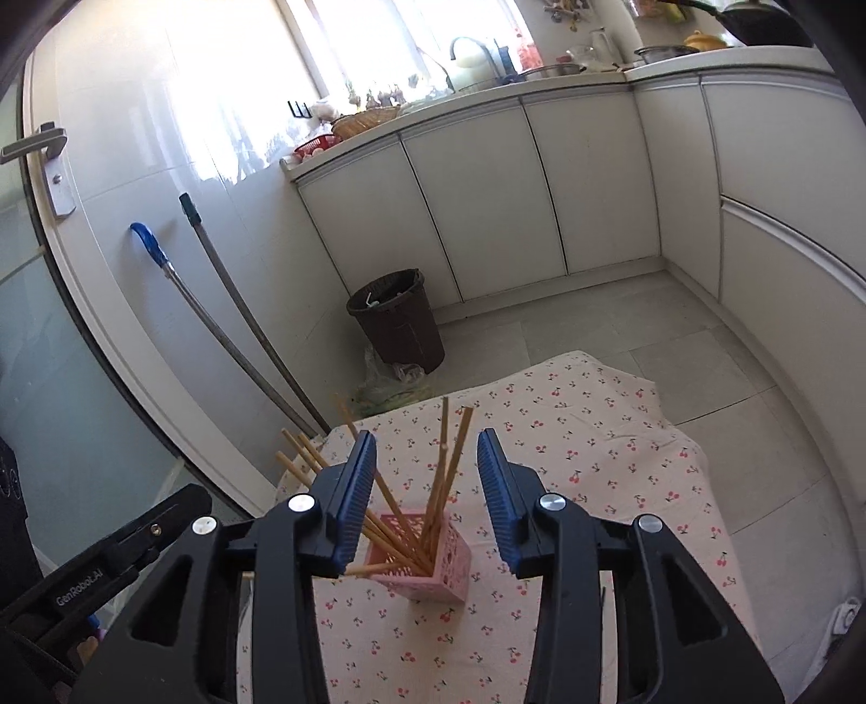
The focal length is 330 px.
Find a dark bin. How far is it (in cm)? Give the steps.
Position in the image: (401, 328)
Opposite edges: (366, 335), (433, 316)
Size in the image = sqrt((433 - 366)^2 + (335 - 316)^2) = 70 px
Physical size ≈ 21.8 cm
Distance from the camera = focal length * physical size / size in the image = 330 * 21.8 / 70 = 102.8 cm
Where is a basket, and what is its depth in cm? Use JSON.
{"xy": [350, 125], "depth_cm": 95.1}
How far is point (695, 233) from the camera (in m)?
0.712
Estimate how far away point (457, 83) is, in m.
1.082
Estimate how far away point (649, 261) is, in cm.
103.2
